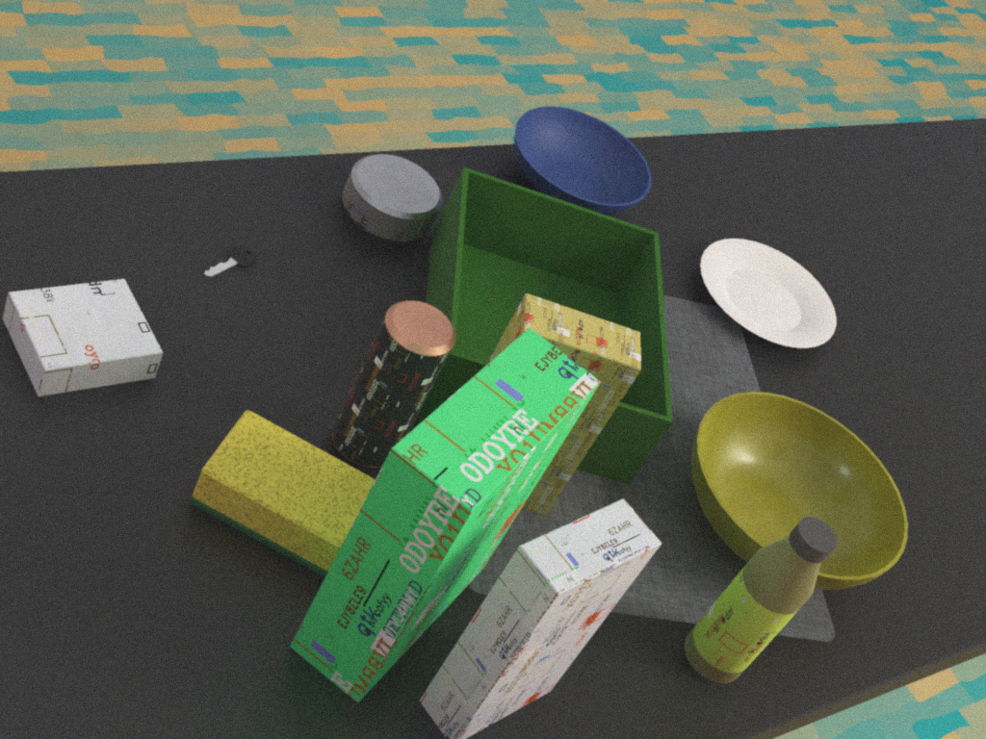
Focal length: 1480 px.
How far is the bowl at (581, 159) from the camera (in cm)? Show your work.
Real size ≈ 14.3 cm
Endpoints: (514, 136), (651, 183)
Size in pixels = sqrt((651 - 514)^2 + (183 - 136)^2) = 145 px
Distance = focal length * real size / size in pixels = 1480 * 14.3 / 145 = 146.0 cm
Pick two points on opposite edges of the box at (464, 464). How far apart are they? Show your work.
Real size ≈ 26.3 cm
Endpoints: (330, 678), (544, 339)
Size in pixels = sqrt((544 - 330)^2 + (678 - 339)^2) = 401 px
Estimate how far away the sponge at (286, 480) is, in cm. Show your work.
Real size ≈ 7.8 cm
Endpoints: (255, 538), (308, 442)
Size in pixels = sqrt((308 - 255)^2 + (538 - 442)^2) = 110 px
Distance = focal length * real size / size in pixels = 1480 * 7.8 / 110 = 104.9 cm
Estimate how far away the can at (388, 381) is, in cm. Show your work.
Real size ≈ 5.2 cm
Endpoints: (360, 368), (425, 400)
Size in pixels = sqrt((425 - 360)^2 + (400 - 368)^2) = 72 px
Distance = focal length * real size / size in pixels = 1480 * 5.2 / 72 = 106.9 cm
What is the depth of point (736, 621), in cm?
106.0
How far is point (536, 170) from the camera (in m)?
1.394
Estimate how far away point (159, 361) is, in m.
1.084
